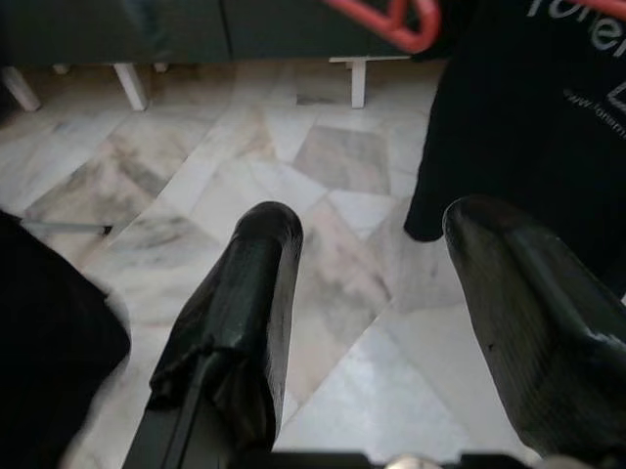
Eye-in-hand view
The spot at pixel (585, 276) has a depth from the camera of 2.4 in.
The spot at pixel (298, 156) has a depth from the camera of 44.7 in.
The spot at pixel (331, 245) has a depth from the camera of 37.7 in.
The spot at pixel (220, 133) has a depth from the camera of 47.5 in.
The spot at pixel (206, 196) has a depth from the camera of 41.7 in.
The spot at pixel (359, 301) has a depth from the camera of 34.4 in.
